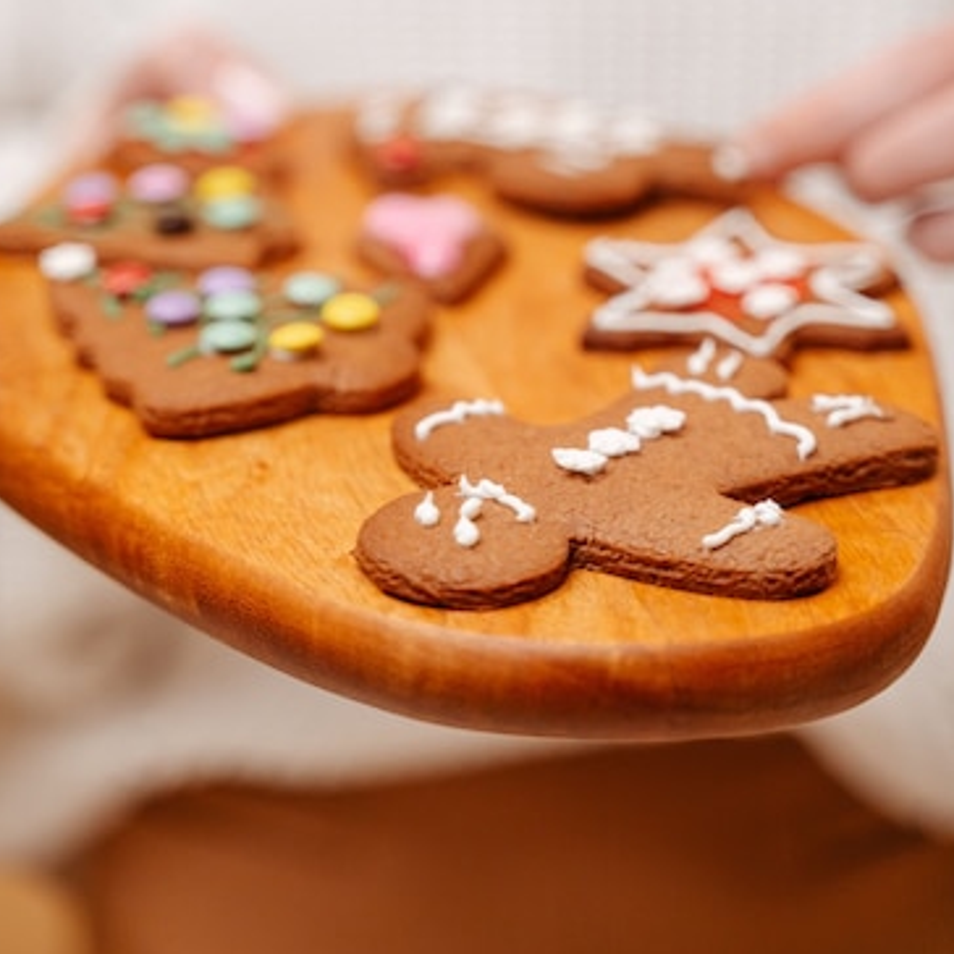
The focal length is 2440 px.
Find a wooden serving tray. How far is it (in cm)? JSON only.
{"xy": [331, 475], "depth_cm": 55.5}
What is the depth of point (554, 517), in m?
0.526
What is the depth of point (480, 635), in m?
0.494
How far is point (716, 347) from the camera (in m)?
0.605
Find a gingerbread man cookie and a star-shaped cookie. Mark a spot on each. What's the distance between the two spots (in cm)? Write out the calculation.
Gingerbread man cookie: pixel (630, 494), depth ≈ 53.5 cm
Star-shaped cookie: pixel (740, 292), depth ≈ 63.2 cm
Difference across the image ≈ 5.3 cm
Depth difference = 63.2 - 53.5 = 9.7 cm
Straight-line distance = √(difference across the image² + depth difference²) = √(5.3² + 9.7²) = 11.1 cm
